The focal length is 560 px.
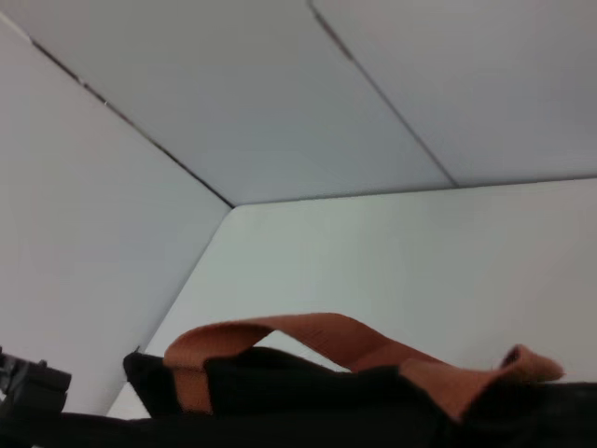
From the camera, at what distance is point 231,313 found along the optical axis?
676 mm

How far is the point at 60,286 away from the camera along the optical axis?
2.361 feet

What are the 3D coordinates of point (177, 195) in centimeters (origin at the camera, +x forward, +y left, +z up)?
(81.2, 18.3, 4.3)

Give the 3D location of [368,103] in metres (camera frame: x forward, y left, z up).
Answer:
(0.486, -0.055, 0.105)

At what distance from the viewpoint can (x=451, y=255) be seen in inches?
19.06

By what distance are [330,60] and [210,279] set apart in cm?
39.8

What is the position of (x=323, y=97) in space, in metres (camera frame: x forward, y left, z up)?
(0.512, -0.017, 0.116)

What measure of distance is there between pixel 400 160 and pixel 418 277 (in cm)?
11.8

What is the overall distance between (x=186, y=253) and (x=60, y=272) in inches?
6.71

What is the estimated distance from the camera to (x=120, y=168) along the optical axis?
0.764 metres

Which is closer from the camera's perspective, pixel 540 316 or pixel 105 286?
pixel 540 316

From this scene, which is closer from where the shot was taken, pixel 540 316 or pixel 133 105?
pixel 540 316

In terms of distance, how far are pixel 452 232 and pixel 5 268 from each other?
0.524 meters

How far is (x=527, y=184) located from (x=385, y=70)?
153 mm

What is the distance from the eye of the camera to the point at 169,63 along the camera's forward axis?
585 millimetres

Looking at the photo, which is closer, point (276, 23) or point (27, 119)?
point (276, 23)

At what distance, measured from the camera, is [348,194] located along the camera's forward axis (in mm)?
661

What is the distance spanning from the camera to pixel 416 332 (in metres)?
0.461

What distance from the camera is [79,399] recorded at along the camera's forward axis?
2.409 feet

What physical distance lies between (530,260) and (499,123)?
4.15 inches

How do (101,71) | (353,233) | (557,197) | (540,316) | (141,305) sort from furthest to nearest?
(141,305) > (101,71) > (353,233) > (557,197) > (540,316)

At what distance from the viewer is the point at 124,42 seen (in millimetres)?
589

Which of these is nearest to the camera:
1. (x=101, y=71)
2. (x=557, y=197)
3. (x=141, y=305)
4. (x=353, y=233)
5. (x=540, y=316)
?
(x=540, y=316)
